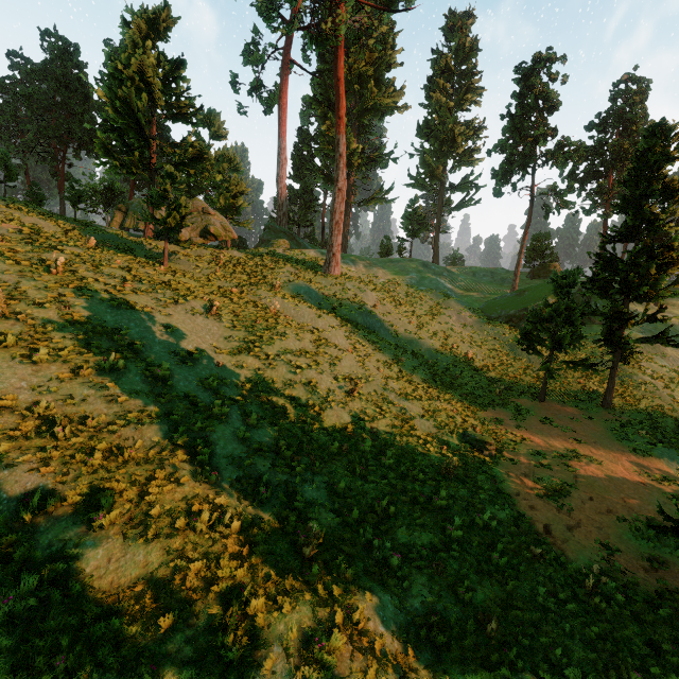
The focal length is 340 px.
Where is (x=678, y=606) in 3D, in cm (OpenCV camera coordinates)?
(968, 762, 970)

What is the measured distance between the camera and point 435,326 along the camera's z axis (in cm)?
3062

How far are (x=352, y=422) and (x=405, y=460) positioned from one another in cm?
272

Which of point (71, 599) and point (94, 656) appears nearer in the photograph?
point (94, 656)

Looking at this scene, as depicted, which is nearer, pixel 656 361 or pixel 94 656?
pixel 94 656

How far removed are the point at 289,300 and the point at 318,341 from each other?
176 inches

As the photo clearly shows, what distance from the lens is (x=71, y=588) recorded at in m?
5.54

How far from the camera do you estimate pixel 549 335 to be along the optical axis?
832 inches

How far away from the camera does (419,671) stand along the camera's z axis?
6020 mm

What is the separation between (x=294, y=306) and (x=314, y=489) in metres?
13.7

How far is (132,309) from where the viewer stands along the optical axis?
13547 mm

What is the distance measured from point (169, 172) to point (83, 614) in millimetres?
22371

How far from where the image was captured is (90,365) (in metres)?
10.0

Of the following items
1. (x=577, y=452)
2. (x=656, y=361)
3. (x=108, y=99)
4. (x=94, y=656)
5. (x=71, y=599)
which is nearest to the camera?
(x=94, y=656)

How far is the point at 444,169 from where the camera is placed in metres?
55.9

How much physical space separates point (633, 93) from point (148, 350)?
5491 centimetres

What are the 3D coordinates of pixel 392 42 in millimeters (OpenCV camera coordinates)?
(7488, -42280, 48406)

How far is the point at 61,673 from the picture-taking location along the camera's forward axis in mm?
4582

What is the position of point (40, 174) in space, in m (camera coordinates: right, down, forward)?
(-63.78, -35.23, 72.50)

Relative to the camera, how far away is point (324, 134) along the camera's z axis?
50500mm

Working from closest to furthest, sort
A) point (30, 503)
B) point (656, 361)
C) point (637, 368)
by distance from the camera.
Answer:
point (30, 503)
point (637, 368)
point (656, 361)

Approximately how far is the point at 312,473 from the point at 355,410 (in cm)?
506

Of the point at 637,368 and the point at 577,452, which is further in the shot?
the point at 637,368
